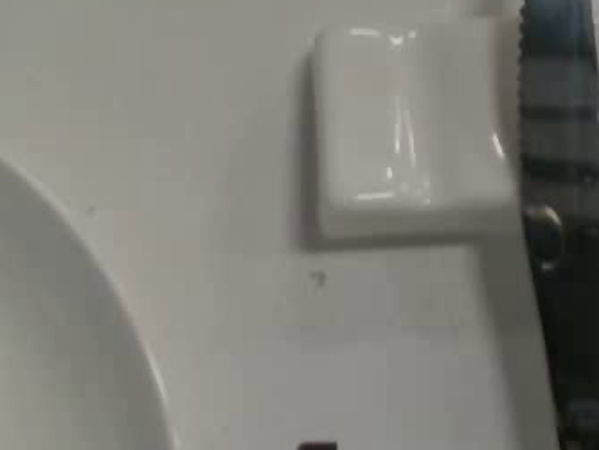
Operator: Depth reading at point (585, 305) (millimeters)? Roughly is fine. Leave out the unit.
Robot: 207
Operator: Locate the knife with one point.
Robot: (574, 317)
